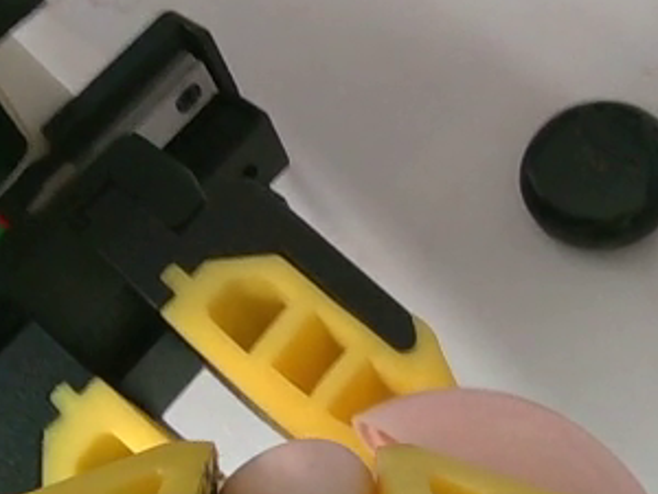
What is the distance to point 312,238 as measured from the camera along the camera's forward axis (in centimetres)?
13.5

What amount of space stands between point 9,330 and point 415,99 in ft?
0.728

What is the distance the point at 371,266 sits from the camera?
0.316m

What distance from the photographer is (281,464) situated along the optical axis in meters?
0.087

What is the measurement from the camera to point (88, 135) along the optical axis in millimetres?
147

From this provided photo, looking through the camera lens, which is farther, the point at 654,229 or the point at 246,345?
the point at 654,229

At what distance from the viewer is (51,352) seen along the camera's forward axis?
130 mm

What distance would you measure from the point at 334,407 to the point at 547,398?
0.162 meters

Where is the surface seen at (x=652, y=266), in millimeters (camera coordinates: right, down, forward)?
(100, 6, 273)

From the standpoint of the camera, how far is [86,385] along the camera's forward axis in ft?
0.419

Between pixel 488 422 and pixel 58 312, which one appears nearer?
pixel 488 422

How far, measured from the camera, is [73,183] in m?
0.140

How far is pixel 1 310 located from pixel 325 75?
23.9 cm

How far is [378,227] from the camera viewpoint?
320 mm

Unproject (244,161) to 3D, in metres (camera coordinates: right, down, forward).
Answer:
(-0.017, -0.017, 0.167)

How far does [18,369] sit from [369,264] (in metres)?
0.197

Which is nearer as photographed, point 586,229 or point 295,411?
point 295,411

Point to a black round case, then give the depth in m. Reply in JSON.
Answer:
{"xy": [599, 174], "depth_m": 0.270}
